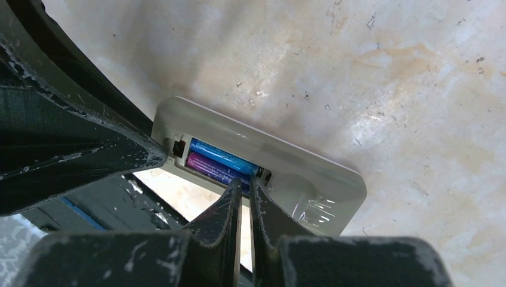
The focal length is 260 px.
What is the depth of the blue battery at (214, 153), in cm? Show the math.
Actual size ≈ 4.2 cm
Edge pixels: (190, 143), (256, 172)
Size in the image = √((256 − 190)² + (172 − 143)²) = 72 px
Distance from the camera = focal length × actual size / size in the image = 260 × 4.2 / 72 = 15.2 cm
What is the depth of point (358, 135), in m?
0.147
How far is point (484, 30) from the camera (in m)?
0.117
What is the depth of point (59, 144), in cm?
10.4
